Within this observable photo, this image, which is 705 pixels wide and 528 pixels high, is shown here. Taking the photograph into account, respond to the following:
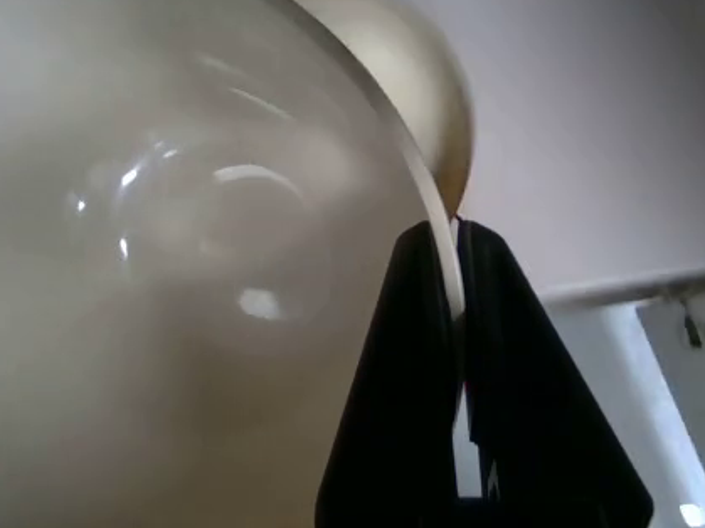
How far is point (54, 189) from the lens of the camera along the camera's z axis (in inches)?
7.23

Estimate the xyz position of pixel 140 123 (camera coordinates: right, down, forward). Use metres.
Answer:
(-0.066, -0.044, 0.178)

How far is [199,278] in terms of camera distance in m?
0.19

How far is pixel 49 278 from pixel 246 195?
0.07 metres

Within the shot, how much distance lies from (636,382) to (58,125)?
594mm

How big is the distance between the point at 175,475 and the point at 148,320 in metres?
0.05

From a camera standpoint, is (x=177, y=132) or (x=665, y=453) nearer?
(x=177, y=132)

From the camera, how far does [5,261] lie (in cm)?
18.4

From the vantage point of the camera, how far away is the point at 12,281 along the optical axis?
7.29 inches

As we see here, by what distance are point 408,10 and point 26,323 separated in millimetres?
180

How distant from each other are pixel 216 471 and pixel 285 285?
0.213 feet

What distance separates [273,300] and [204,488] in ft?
0.21

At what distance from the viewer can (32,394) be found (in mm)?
185

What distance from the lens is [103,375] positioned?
19.3 centimetres

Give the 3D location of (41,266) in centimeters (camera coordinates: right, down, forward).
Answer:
(-10.1, 0.1, 18.9)

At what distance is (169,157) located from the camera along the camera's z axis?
0.613ft

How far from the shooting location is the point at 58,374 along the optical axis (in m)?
0.19

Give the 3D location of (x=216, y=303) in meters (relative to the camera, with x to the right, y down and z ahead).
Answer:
(-0.046, 0.013, 0.195)

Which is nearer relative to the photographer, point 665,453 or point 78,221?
point 78,221

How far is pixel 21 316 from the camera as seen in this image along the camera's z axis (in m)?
0.19
